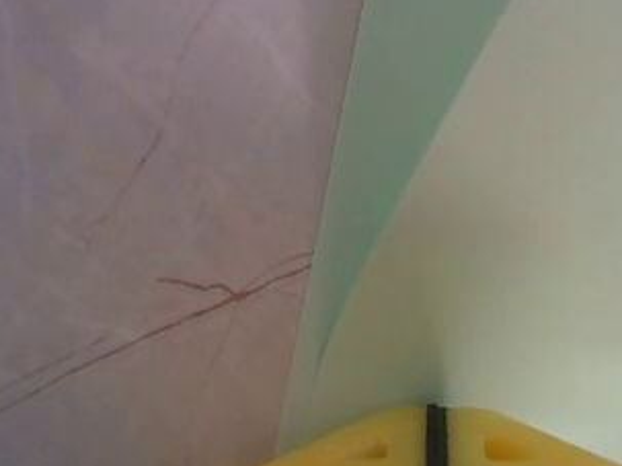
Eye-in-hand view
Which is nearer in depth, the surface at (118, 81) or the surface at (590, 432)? the surface at (118, 81)
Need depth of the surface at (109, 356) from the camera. 3.0 inches
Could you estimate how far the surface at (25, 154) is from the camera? 2.7 inches
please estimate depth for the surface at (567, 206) 3.6 inches
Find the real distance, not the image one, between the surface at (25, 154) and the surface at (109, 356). 0.8 inches
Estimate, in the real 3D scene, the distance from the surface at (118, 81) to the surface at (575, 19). 1.8 inches
